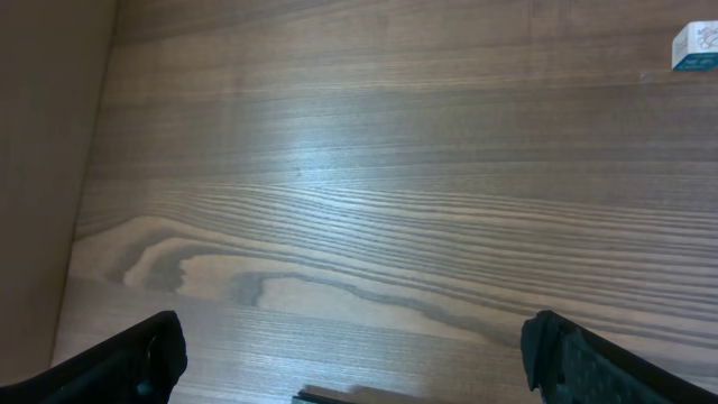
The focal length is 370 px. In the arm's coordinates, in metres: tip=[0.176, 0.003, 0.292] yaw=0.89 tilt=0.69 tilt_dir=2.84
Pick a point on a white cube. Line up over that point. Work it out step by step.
White cube: at (697, 39)
Going straight down, the gripper lands at: (443, 284)
Error right in the image ≈ 0.230 m
Error up in the image ≈ 0.220 m
Image right, in the arm's axes = (cos(yaw), sin(yaw)) = (cos(0.89), sin(0.89)) = (0.629, 0.777)
Image up, in the arm's axes = (-sin(yaw), cos(yaw)) = (-0.777, 0.629)
Move = error right · image right + error up · image up = 0.230 · (0.629, 0.777) + 0.220 · (-0.777, 0.629) = (-0.026, 0.317) m
Target = tip + move = (0.176, 0.003) + (-0.026, 0.317) = (0.150, 0.320) m
Distance to move = √((-0.026)² + 0.317²) = 0.318 m
Lined up to begin with (within 0.02 m)? 0.318 ≥ 0.02, so no
